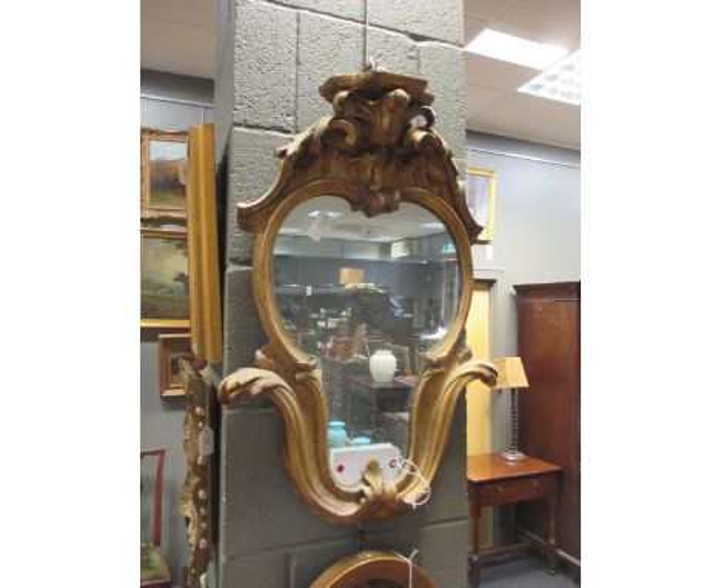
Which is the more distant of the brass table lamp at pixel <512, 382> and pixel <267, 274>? The brass table lamp at pixel <512, 382>.
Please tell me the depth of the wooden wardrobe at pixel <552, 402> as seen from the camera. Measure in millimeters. Approx. 4061 mm.
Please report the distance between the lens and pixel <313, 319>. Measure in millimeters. Approx. 1485 mm.
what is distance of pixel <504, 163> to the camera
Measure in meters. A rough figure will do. Approx. 4.49 m.
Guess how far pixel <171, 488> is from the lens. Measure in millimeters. Approx. 3424 mm.
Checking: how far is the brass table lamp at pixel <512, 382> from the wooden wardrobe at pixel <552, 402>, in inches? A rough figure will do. Approx. 11 in.
